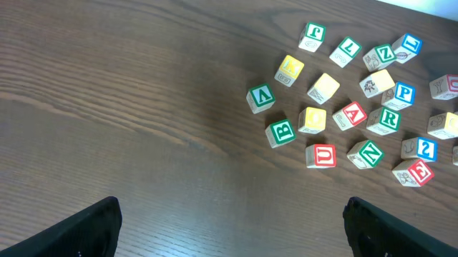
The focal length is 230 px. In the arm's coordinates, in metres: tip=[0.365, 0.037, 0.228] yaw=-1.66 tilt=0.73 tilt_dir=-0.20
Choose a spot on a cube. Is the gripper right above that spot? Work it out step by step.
Cube: pixel (346, 52)
Going straight down, the gripper lands at: (213, 198)
Gap right in the picture ≈ 0.201 m
Gap up in the picture ≈ 0.221 m
Picture right, in the arm's axes = (cos(yaw), sin(yaw)) = (cos(-1.66), sin(-1.66)) = (-0.089, -0.996)
Picture up, in the arm's axes = (-sin(yaw), cos(yaw)) = (0.996, -0.089)
Move = gap right × picture right + gap up × picture up = 0.201 × (-0.089, -0.996) + 0.221 × (0.996, -0.089) = (0.202, -0.220) m
New position = tip + move = (0.365, 0.037) + (0.202, -0.220) = (0.567, -0.183) m
Length of the move = √(0.202² + (-0.220)²) = 0.299 m
Lined up (within 0.02 m)? 0.299 ≥ 0.02, so no
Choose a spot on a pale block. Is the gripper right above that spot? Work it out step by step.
Pale block: pixel (377, 83)
Going straight down, the gripper lands at: (213, 198)
Gap right in the picture ≈ 0.245 m
Gap up in the picture ≈ 0.170 m
Picture right, in the arm's axes = (cos(yaw), sin(yaw)) = (cos(-1.66), sin(-1.66)) = (-0.089, -0.996)
Picture up, in the arm's axes = (-sin(yaw), cos(yaw)) = (0.996, -0.089)
Move = gap right × picture right + gap up × picture up = 0.245 × (-0.089, -0.996) + 0.170 × (0.996, -0.089) = (0.148, -0.259) m
New position = tip + move = (0.365, 0.037) + (0.148, -0.259) = (0.513, -0.222) m
Length of the move = √(0.148² + (-0.259)²) = 0.298 m
Lined up (within 0.02 m)? 0.298 ≥ 0.02, so no
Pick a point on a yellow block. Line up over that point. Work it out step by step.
Yellow block: pixel (291, 66)
Going straight down, the gripper lands at: (213, 198)
Gap right in the picture ≈ 0.112 m
Gap up in the picture ≈ 0.190 m
Picture right, in the arm's axes = (cos(yaw), sin(yaw)) = (cos(-1.66), sin(-1.66)) = (-0.089, -0.996)
Picture up, in the arm's axes = (-sin(yaw), cos(yaw)) = (0.996, -0.089)
Move = gap right × picture right + gap up × picture up = 0.112 × (-0.089, -0.996) + 0.190 × (0.996, -0.089) = (0.179, -0.128) m
New position = tip + move = (0.365, 0.037) + (0.179, -0.128) = (0.544, -0.091) m
Length of the move = √(0.179² + (-0.128)²) = 0.220 m
Lined up already (within 0.02 m)? 0.220 ≥ 0.02, so no
